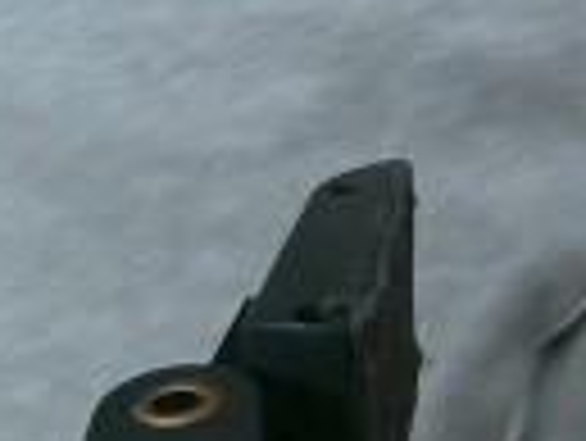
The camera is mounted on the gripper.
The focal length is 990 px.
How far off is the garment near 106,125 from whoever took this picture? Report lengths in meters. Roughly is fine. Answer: ~0.18 m
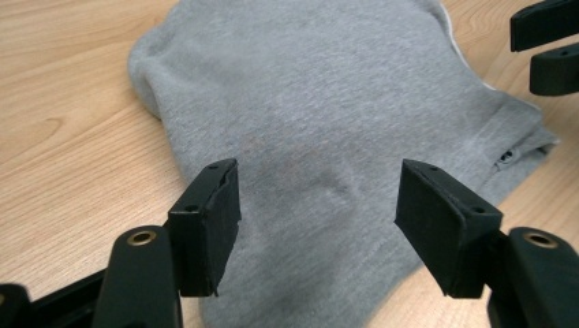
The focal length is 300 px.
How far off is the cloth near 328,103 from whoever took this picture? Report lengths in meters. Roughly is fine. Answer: ~0.14 m
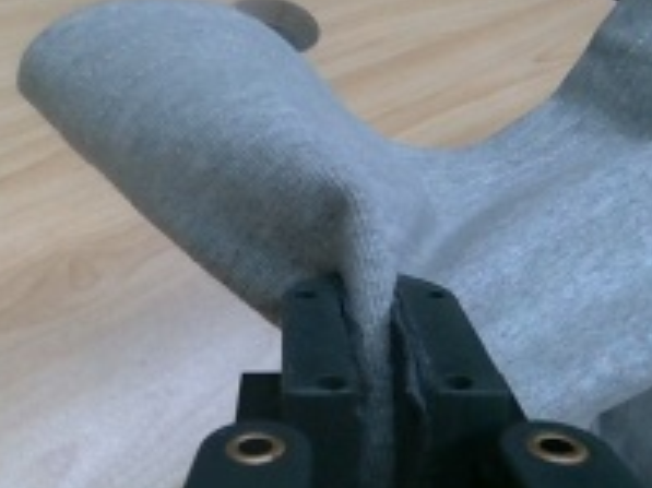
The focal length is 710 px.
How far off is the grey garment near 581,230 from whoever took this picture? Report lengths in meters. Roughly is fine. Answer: ~0.14 m
